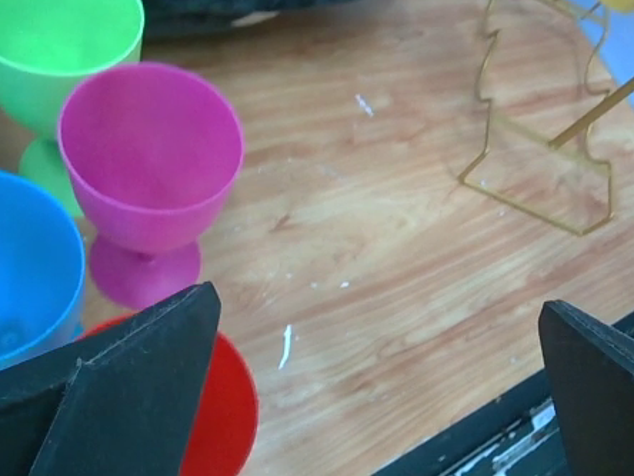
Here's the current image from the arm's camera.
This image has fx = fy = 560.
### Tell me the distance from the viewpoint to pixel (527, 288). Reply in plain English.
The estimated depth of pixel (527, 288) from the camera is 51.0 cm.

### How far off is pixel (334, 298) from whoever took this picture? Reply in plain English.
The camera's distance to pixel (334, 298) comes out to 45.0 cm.

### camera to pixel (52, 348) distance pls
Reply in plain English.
The camera is separated from pixel (52, 348) by 23.7 cm.

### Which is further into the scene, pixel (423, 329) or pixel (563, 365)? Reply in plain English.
Of pixel (423, 329) and pixel (563, 365), the one sitting further away is pixel (423, 329).

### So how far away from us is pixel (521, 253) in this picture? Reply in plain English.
The camera is separated from pixel (521, 253) by 52.5 cm.

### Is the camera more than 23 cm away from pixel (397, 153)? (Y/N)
Y.

